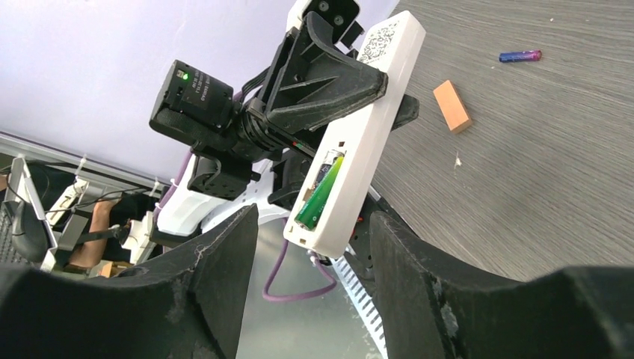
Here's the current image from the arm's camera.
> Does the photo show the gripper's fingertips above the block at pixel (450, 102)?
No.
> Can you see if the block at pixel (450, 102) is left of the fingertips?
No.
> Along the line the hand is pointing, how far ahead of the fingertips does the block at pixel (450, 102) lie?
25.9 cm.
